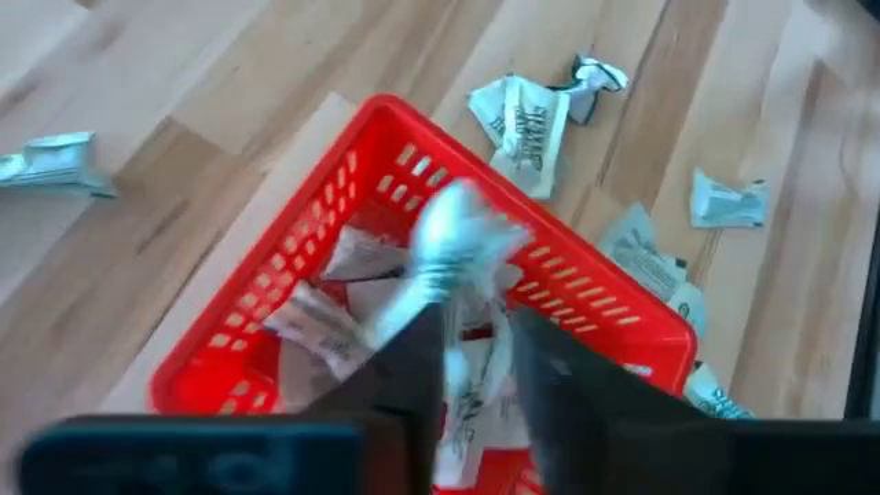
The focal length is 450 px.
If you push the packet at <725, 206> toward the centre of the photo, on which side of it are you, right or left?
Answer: right
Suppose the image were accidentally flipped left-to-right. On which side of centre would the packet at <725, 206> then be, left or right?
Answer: left
